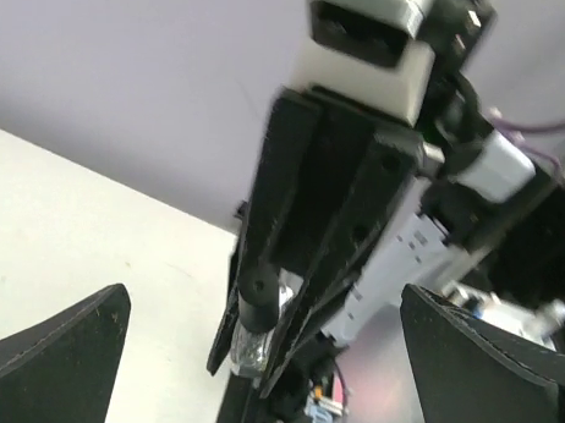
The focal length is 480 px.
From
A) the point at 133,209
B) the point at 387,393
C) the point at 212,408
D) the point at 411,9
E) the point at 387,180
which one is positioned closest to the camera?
the point at 411,9

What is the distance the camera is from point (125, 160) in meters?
0.92

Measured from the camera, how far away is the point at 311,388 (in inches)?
26.93

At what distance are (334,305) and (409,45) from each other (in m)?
0.13

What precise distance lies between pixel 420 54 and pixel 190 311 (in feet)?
2.01

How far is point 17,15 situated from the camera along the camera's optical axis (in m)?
0.79

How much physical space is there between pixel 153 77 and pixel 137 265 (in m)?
0.32

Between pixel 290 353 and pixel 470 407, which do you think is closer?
pixel 470 407

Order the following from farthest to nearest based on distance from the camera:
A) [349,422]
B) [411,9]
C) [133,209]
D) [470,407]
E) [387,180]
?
[133,209] → [349,422] → [387,180] → [411,9] → [470,407]

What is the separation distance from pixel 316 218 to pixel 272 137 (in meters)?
0.05

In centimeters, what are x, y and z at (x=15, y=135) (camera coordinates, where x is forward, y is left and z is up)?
(91.7, 51.7, 14.8)

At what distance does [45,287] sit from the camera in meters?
0.66

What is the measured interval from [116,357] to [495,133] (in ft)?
1.01

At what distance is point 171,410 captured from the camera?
0.61 metres

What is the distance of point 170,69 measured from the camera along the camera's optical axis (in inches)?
31.42

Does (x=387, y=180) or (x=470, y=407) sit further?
(x=387, y=180)

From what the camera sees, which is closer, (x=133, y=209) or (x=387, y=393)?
(x=387, y=393)

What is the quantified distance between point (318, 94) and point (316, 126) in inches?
0.66

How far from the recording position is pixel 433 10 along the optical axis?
181 millimetres

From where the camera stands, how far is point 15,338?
0.320 ft

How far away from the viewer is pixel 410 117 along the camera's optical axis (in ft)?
0.71

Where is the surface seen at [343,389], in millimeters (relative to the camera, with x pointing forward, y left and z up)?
(744, -96, -280)

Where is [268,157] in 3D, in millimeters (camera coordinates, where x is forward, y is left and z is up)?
(216, 6, 24)
